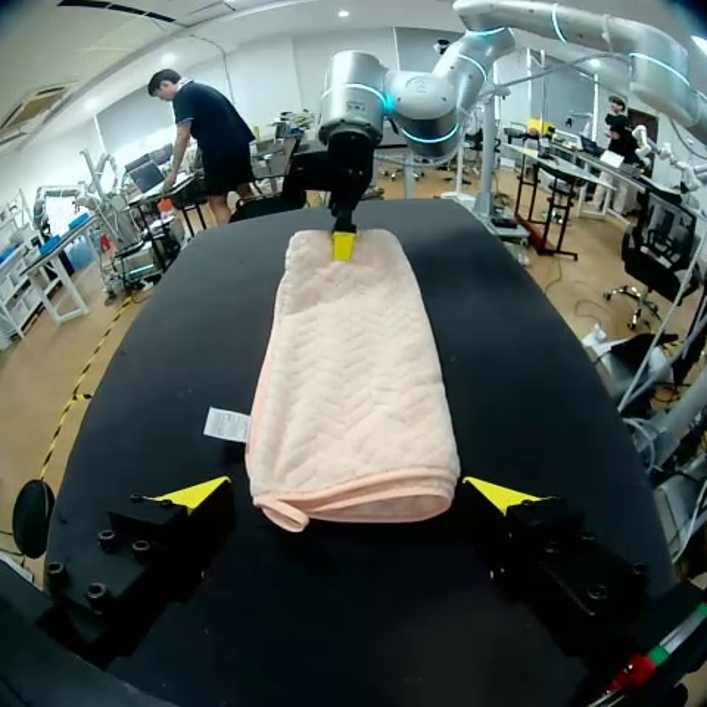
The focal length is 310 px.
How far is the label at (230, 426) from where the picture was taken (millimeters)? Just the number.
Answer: 275
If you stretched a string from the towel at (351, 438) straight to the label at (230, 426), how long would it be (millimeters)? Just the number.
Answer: 122
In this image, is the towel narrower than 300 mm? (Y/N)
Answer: Y
